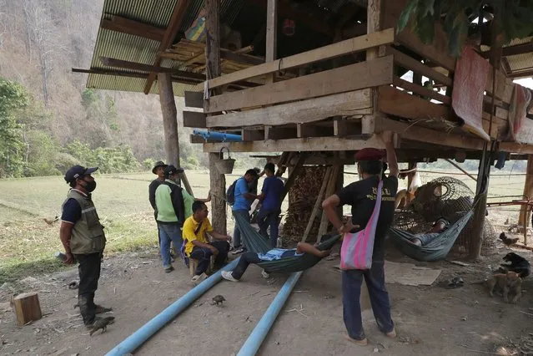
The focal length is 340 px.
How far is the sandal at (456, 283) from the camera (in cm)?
385.4
